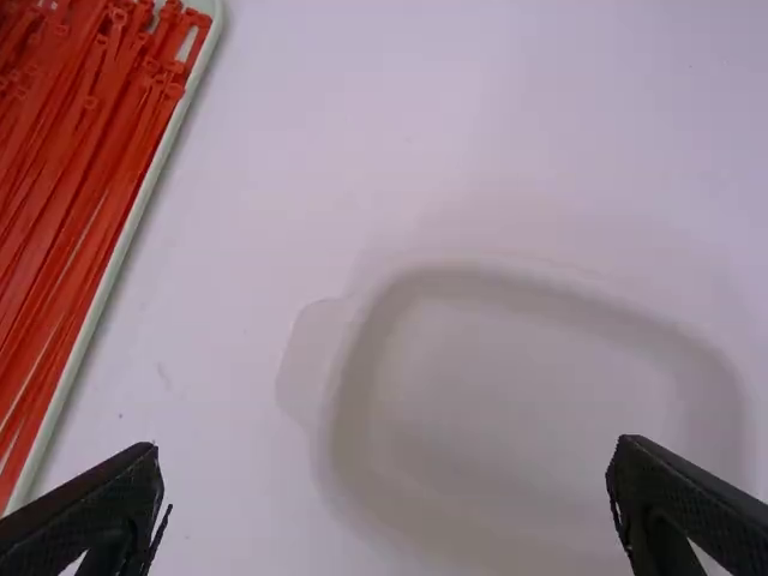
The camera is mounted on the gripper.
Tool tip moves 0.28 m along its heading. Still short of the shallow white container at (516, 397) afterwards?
no

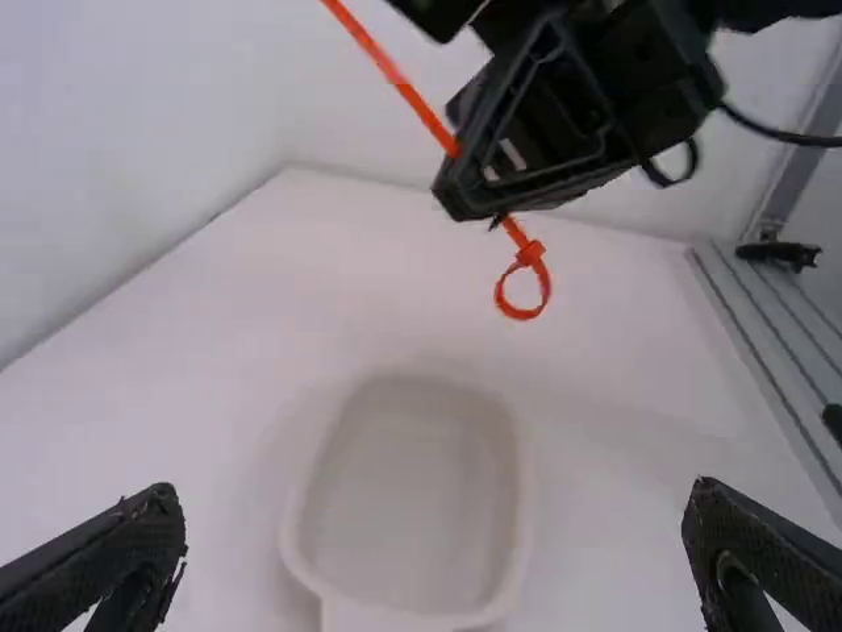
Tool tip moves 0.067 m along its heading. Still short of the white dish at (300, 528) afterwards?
yes

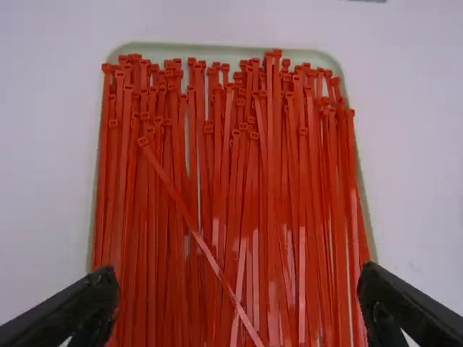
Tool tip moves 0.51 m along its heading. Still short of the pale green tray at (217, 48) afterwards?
no

